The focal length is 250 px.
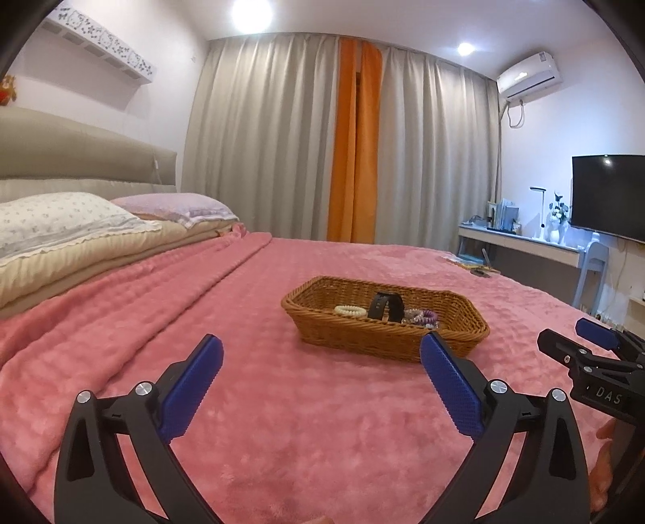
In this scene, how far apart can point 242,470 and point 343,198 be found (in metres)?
2.090

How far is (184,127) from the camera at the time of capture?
1.781 metres

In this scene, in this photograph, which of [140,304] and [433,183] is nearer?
[140,304]

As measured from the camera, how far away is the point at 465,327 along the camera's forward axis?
32.7cm

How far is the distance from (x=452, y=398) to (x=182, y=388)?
9.7cm

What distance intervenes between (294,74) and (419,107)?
4.010ft

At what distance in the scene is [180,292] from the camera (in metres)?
0.442

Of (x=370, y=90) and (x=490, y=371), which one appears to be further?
(x=370, y=90)

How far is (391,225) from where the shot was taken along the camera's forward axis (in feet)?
7.041

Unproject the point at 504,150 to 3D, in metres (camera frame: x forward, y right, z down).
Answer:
(1.897, 1.951, -1.237)

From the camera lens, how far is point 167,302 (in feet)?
1.266

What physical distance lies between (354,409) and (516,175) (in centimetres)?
267.1

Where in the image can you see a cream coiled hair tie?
(350, 310)

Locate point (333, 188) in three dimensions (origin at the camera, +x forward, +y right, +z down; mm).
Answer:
(2053, 95, -674)

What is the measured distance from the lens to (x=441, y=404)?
0.217m

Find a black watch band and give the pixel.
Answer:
(384, 301)

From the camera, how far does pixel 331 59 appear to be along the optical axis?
5.747 ft

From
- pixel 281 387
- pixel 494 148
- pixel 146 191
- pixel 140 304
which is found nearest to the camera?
pixel 281 387

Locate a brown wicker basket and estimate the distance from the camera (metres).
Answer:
(363, 337), 0.310 metres

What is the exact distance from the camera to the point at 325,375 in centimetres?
27.4
